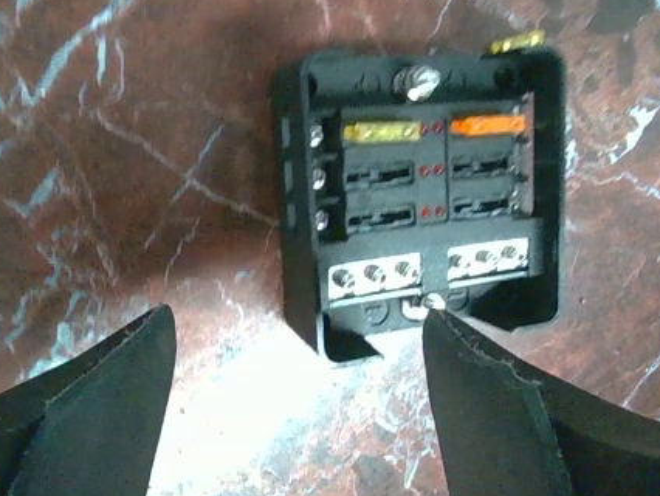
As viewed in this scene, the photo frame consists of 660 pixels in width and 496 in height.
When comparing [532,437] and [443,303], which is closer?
[532,437]

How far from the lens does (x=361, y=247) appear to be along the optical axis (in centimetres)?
17.7

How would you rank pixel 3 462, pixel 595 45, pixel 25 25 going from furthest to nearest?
pixel 595 45 → pixel 25 25 → pixel 3 462

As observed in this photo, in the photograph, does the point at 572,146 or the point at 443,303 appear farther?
the point at 572,146

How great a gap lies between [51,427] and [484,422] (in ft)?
0.222

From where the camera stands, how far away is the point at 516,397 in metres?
0.091

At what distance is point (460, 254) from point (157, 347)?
0.328 feet

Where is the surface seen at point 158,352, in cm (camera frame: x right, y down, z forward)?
(-3.8, 2.3, 13.4)

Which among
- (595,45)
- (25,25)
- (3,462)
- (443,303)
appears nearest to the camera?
(3,462)

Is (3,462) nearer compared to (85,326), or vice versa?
(3,462)

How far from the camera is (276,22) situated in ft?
0.599

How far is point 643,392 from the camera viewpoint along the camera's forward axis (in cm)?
26.6

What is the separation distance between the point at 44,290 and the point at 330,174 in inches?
3.50

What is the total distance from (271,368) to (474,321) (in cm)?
7.7

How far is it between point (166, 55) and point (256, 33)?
1.10 inches

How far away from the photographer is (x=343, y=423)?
0.701 feet

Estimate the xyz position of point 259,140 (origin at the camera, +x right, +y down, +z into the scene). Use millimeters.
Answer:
(-22, -33, 186)

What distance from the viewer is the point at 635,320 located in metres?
0.257

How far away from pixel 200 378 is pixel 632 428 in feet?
0.461

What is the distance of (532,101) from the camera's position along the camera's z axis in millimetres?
213

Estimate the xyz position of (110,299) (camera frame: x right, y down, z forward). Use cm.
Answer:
(-6.5, 1.5, 17.8)

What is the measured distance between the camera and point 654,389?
26.8 centimetres

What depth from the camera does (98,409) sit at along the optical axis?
0.094 metres
